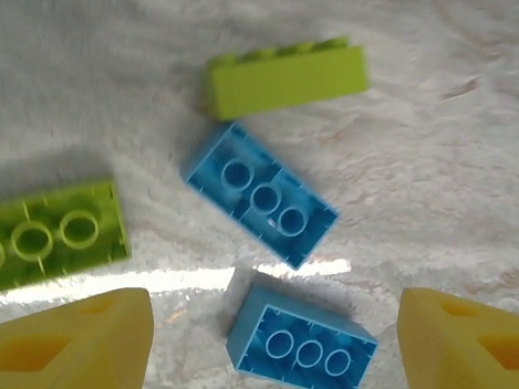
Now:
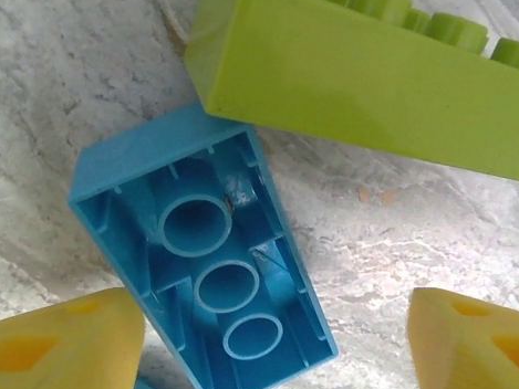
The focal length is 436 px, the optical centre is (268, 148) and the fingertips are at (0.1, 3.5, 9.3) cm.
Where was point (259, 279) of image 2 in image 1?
[282, 193]
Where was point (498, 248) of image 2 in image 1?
[424, 138]
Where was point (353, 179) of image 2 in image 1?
[312, 135]
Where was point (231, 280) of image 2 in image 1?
[267, 198]
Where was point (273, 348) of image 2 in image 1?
[306, 226]
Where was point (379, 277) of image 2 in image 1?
[361, 184]
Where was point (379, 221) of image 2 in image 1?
[341, 151]
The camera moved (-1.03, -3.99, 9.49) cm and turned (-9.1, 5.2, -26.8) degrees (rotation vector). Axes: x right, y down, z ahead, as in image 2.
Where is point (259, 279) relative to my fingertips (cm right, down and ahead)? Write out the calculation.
In image 1: (282, 193)
Lens distortion: small
Corrected for the turn = (282, 193) rotated by (9.1, -5.2, 26.8) degrees = (238, 118)
Shift in y = 118 - 279 = -161 px
Pixels from centre = 118 - 148 = -30 px
Depth = (focal length * move down - pixels from centre * move ahead) / shift = (436 * (-3.99) - (-30) * 9.49) / (-161) = (-1739.64 - (-284.7)) / (-161) = -1454.94 / (-161) = 9.0 cm
Right of the camera = (x - centre x) * depth / focal length = (259 - 268) * 9.0 / 436 = -0.2 cm
Down from the camera = (y - centre y) * depth / focal length = (279 - 148) * 9.0 / 436 = 2.7 cm
Offset = (right, down, depth) - fingertips = (-0.2, 2.7, 9.0) - (0.1, 3.5, 9.3) = (-0.3, -0.8, -0.3) cm
Is that point where the fingertips would close? yes
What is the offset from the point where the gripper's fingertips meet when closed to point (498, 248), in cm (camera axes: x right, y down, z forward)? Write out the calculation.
In image 1: (424, 138)
Lens distortion: small
Corrected for the turn = (424, 138) rotated by (9.1, -5.2, 26.8) degrees = (386, 133)
Shift in y = 133 - 248 = -115 px
Pixels from centre = 133 - 148 = -15 px
Depth = (focal length * move down - pixels from centre * move ahead) / shift = (436 * (-3.99) - (-15) * 9.49) / (-115) = (-1739.64 - (-142.35)) / (-115) = -1597.29 / (-115) = 13.9 cm
Right of the camera = (x - centre x) * depth / focal length = (498 - 268) * 13.9 / 436 = 7.3 cm
Down from the camera = (y - centre y) * depth / focal length = (248 - 148) * 13.9 / 436 = 3.2 cm
Offset = (right, down, depth) - fingertips = (7.3, 3.2, 13.9) - (0.1, 3.5, 9.3) = (7.2, -0.3, 4.6) cm
Is that point where the fingertips would close? no
